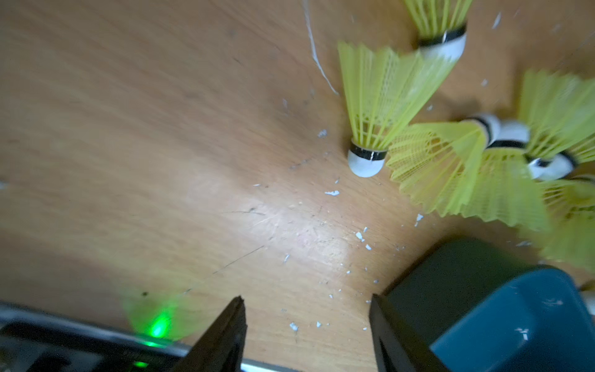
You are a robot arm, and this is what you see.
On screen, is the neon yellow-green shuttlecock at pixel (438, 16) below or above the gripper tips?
Above.
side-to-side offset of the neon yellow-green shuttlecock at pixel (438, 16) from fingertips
Right 8.5 centimetres.
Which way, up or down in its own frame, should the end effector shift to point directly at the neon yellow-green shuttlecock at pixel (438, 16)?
Up.
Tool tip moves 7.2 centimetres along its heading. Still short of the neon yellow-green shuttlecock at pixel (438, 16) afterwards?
Yes.
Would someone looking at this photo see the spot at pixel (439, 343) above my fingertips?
No.
